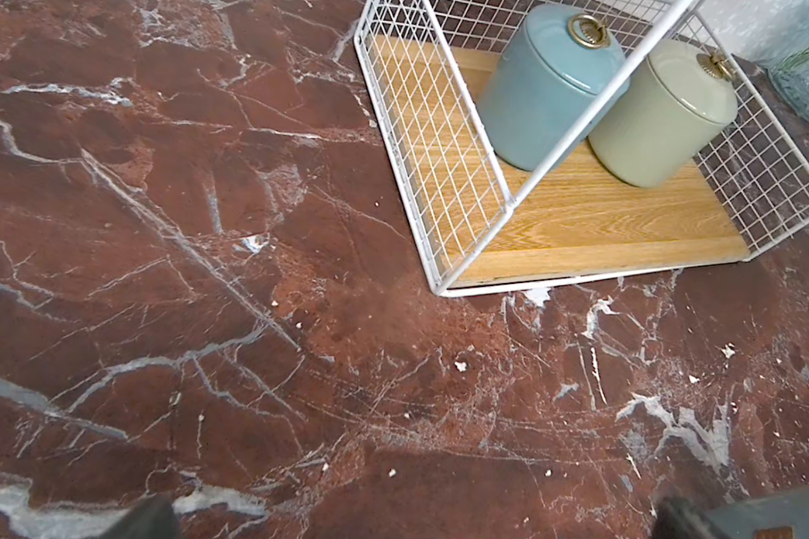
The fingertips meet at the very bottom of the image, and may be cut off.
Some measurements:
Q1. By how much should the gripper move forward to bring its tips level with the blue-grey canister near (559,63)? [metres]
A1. 0.248 m

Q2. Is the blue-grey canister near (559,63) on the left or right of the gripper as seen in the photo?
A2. right

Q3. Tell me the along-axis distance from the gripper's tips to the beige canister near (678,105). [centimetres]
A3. 27.7 cm

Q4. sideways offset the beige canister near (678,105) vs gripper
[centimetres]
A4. right 17.4 cm

